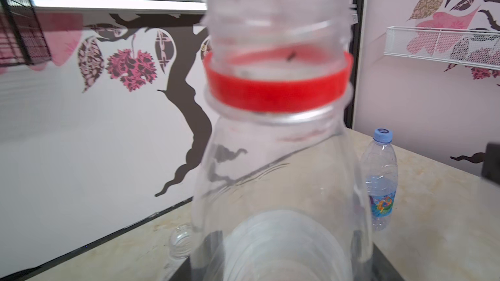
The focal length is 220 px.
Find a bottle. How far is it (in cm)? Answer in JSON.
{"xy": [379, 167], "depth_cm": 41.2}
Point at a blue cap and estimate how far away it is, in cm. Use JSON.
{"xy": [382, 133], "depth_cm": 40.0}
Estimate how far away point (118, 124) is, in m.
0.453
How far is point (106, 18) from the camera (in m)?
0.403
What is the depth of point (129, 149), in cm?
47.3
